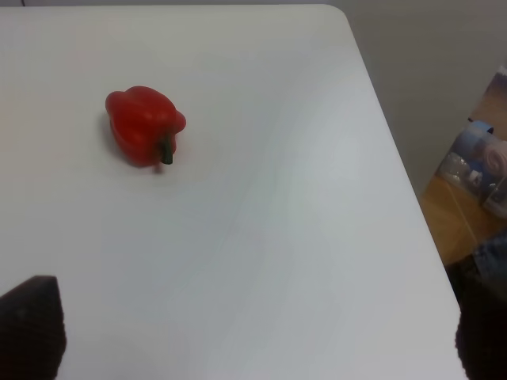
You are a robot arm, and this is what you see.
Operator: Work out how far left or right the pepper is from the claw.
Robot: left by 3.7 inches
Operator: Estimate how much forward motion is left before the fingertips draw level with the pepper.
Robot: 11.5 inches
